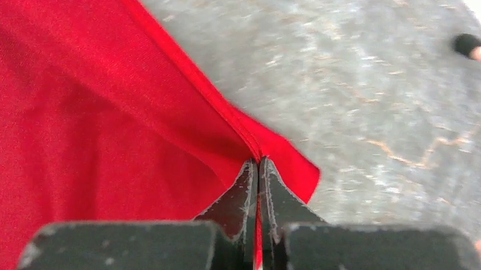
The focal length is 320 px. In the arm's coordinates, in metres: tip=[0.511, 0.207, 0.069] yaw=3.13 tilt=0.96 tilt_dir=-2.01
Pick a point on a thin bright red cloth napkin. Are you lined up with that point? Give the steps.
Thin bright red cloth napkin: pixel (102, 136)
Where the gripper would land, going straight down: (221, 155)
Gap right in the image ≈ -0.063 m
Gap up in the image ≈ 0.013 m
Image right, in the arm's axes = (cos(yaw), sin(yaw)) = (cos(3.13), sin(3.13)) = (-1.000, 0.012)
Image up, in the arm's axes = (-sin(yaw), cos(yaw)) = (-0.012, -1.000)
Move = gap right * image right + gap up * image up = -0.063 * (-1.000, 0.012) + 0.013 * (-0.012, -1.000) = (0.063, -0.014) m
New position = tip + move = (0.511, 0.207) + (0.063, -0.014) = (0.574, 0.193) m
Length of the move = sqrt(0.063^2 + (-0.014)^2) = 0.065 m
Lined up (within 0.02 m)? 0.065 >= 0.02, so no
